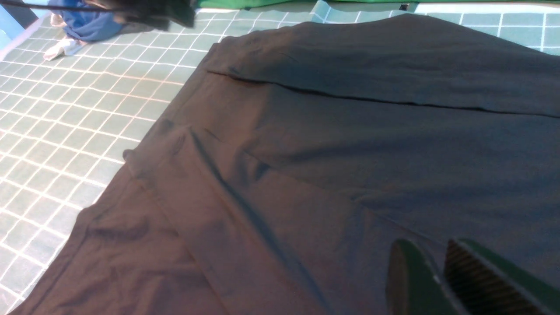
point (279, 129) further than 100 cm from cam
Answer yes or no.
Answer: No
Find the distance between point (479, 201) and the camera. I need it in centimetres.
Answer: Approximately 36.6 cm
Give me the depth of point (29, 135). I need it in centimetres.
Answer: Approximately 67.9 cm
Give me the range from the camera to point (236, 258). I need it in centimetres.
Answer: Approximately 39.8 cm
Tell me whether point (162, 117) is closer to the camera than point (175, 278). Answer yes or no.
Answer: No
